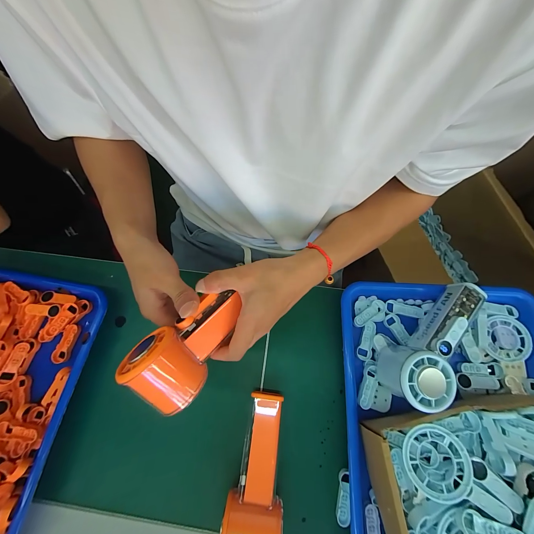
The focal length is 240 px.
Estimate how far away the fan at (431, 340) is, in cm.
27.3
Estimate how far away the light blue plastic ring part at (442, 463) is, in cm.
21.6
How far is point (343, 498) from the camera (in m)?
0.259
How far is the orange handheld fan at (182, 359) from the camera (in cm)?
23.2
